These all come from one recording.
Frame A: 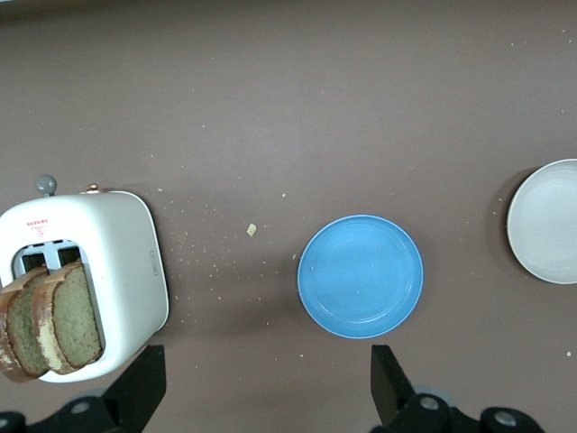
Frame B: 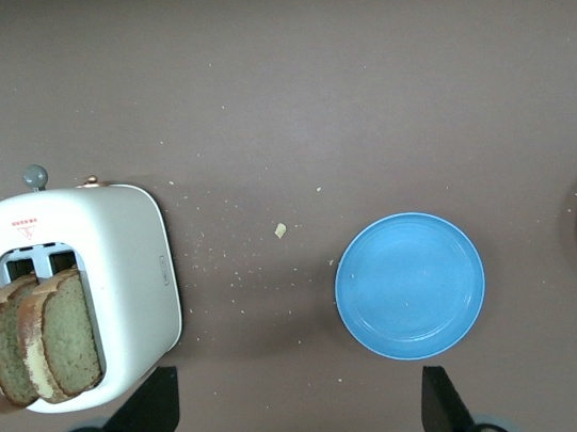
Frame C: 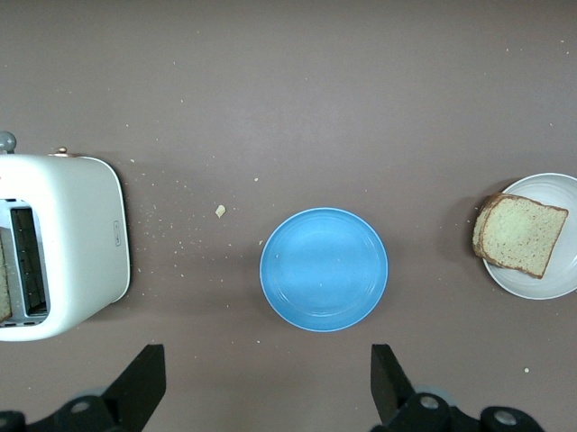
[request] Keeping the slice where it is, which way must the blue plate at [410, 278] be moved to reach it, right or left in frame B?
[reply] left
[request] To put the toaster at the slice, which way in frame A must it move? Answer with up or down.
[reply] down
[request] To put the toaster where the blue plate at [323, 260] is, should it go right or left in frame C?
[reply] right
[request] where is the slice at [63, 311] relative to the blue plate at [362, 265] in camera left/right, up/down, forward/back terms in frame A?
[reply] 34.7 cm left; 2.0 cm down; 21.1 cm back
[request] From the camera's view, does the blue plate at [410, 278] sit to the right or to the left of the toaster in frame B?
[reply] right
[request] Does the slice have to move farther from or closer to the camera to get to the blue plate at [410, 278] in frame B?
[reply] farther
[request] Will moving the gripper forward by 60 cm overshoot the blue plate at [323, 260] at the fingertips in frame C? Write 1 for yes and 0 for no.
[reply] 1
